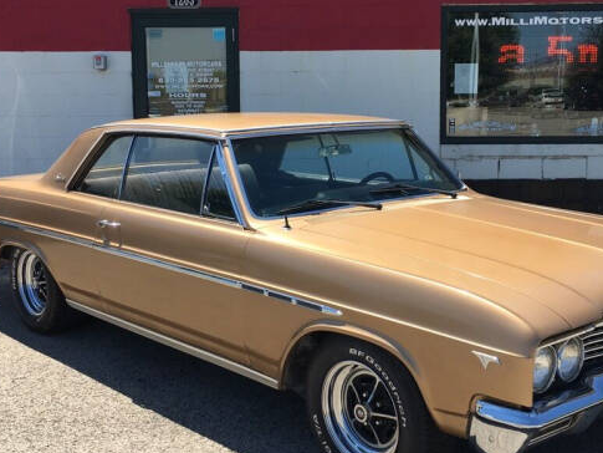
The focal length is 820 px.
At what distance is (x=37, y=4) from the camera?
8.74 m

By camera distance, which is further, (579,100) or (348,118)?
(579,100)

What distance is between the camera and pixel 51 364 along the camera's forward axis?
16.8 feet

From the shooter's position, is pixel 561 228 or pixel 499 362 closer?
pixel 499 362

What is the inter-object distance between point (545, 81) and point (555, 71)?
145 mm

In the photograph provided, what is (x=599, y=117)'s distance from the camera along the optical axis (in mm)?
8508

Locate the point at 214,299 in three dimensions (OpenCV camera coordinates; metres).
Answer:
(-0.42, 0.35, 4.00)

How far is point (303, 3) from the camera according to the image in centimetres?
851

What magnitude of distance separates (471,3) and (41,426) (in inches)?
243

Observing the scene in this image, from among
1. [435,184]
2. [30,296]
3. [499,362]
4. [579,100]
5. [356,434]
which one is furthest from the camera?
[579,100]

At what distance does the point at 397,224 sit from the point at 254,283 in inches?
28.6

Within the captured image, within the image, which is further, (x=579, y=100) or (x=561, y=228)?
(x=579, y=100)

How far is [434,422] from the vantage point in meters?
3.12

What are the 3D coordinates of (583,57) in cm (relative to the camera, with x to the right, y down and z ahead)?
(300, -179, 845)

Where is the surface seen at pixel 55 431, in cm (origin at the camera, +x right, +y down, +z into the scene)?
(-121, 101, 414)

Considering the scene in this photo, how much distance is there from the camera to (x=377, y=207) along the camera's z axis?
4.13 metres

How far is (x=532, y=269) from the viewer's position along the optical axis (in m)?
3.25

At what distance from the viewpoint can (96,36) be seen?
8721 millimetres

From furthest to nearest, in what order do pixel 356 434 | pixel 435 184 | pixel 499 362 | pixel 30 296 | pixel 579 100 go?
pixel 579 100 → pixel 30 296 → pixel 435 184 → pixel 356 434 → pixel 499 362

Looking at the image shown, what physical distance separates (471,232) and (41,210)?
2.92 meters

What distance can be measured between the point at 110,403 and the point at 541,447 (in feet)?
7.42

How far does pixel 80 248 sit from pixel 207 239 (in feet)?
4.18

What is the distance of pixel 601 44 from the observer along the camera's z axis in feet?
27.6
